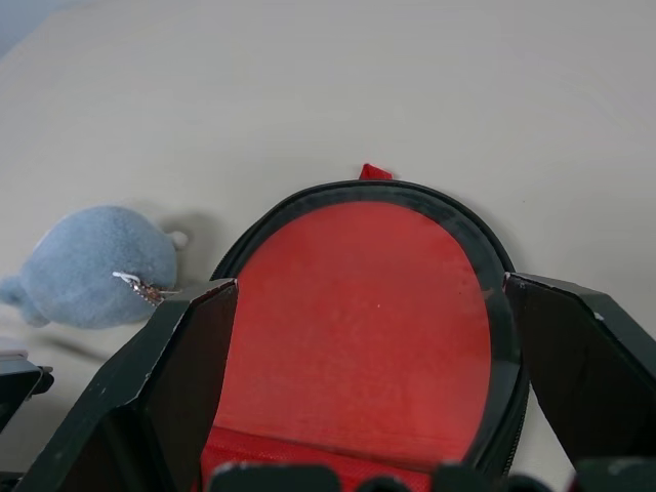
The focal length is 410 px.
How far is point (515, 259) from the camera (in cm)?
21.5
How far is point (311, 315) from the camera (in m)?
0.21
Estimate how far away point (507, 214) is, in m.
0.23
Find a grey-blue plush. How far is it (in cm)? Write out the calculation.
Position in the image: (67, 286)
Edge pixels: (88, 209), (88, 328)
Span in the image = 328 − 209 = 119 px
Real span ≈ 7.1 cm
Distance from the camera = focal length × real span / span in the image = 410 × 7.1 / 119 = 24.5 cm
